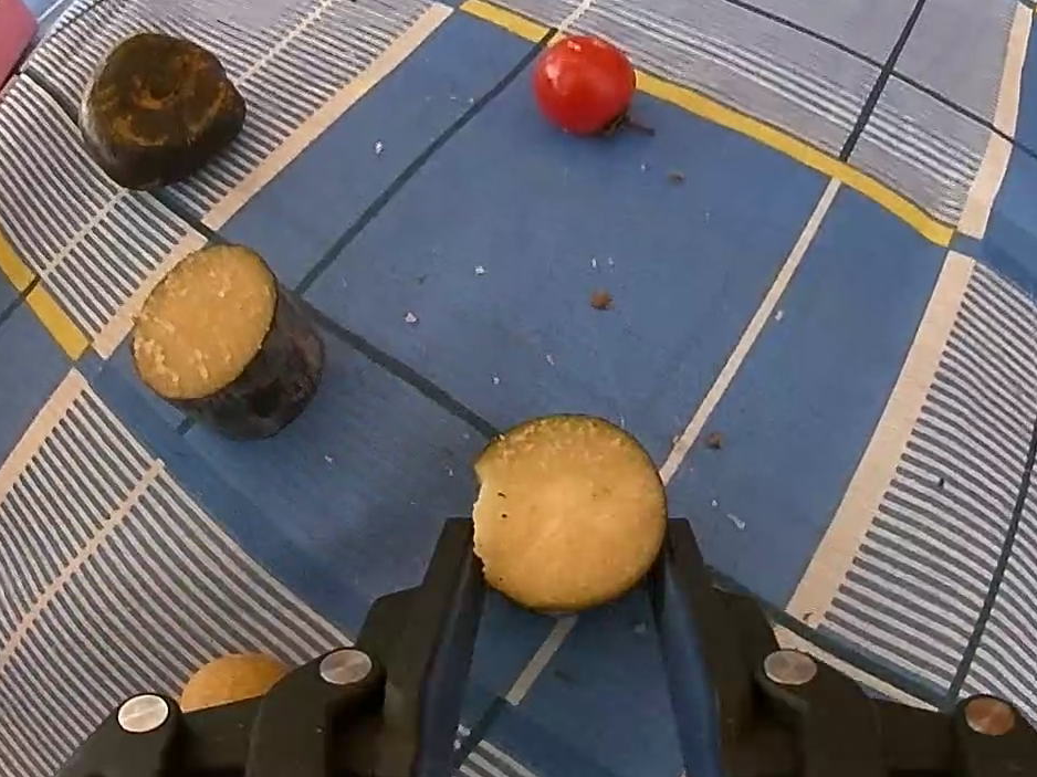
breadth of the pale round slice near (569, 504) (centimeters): 3.2
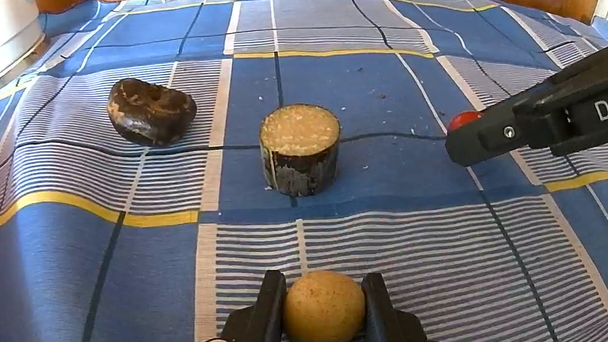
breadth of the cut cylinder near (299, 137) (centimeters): 3.2
